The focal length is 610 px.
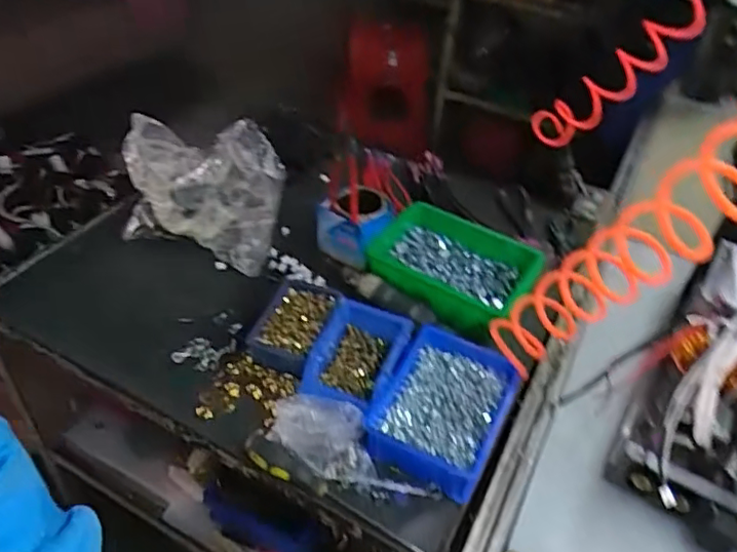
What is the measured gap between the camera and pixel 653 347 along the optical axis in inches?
30.29

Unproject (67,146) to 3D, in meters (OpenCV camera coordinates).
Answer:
(-0.948, -0.409, 1.919)

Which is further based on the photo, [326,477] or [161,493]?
[161,493]

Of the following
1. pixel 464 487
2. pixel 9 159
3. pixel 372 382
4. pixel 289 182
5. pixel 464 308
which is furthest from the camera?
pixel 9 159

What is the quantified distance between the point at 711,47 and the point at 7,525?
1.674 m

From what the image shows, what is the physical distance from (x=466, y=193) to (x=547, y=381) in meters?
0.484

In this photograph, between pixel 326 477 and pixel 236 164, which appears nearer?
pixel 326 477

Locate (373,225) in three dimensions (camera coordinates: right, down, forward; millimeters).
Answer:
(8, -83, 999)

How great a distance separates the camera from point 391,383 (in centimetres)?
79.1

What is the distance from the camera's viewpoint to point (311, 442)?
75.3 cm

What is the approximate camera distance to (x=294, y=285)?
0.937 m

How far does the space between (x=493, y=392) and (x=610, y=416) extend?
0.153 meters

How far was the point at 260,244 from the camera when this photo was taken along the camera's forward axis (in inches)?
40.08

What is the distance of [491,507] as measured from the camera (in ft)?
2.489

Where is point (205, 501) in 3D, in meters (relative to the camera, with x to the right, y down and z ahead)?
(-0.288, 0.399, 1.079)

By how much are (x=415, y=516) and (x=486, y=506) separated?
10.4 centimetres

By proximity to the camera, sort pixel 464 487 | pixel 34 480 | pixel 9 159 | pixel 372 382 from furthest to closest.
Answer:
1. pixel 9 159
2. pixel 372 382
3. pixel 464 487
4. pixel 34 480

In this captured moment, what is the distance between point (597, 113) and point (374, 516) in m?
0.856

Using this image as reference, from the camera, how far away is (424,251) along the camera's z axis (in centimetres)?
104.1

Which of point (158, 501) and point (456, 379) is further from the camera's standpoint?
point (158, 501)

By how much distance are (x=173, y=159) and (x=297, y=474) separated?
61.6cm

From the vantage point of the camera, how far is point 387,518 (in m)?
0.715

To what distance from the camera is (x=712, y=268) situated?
2.875ft
